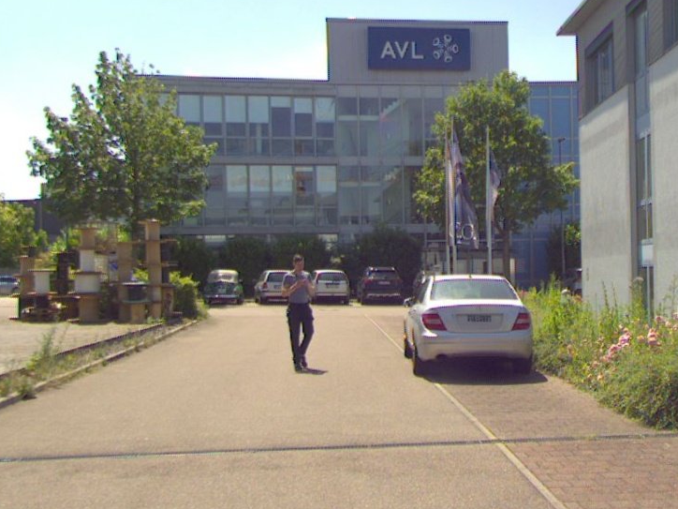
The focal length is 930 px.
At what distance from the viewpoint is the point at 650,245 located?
22970mm

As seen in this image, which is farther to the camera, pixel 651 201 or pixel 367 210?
pixel 367 210

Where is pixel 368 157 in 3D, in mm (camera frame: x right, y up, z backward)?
(1668, 5081, -51031)

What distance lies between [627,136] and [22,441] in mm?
19291

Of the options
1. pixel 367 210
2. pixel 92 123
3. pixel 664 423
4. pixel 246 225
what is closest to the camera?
pixel 664 423

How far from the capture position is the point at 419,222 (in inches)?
2010

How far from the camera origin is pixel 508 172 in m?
40.2

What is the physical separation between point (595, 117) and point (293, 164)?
24988 millimetres

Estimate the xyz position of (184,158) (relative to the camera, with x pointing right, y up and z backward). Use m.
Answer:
(-6.53, 3.93, -40.88)

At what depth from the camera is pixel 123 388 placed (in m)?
12.8

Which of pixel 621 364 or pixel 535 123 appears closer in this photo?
pixel 621 364

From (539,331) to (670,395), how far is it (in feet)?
19.8

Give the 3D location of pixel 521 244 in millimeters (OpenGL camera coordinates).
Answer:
(9870, 530, -49599)

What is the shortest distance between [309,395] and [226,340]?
9.90 metres

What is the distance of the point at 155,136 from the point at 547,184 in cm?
1703

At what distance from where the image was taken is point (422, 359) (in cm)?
1345

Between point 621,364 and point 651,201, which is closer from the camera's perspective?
point 621,364

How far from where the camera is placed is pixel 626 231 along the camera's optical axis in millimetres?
24568

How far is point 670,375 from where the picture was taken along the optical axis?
8688mm

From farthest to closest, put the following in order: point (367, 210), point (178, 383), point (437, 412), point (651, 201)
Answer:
point (367, 210), point (651, 201), point (178, 383), point (437, 412)

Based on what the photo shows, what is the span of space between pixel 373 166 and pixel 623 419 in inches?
1752

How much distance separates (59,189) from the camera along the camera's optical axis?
39474mm

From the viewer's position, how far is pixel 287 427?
9153 millimetres
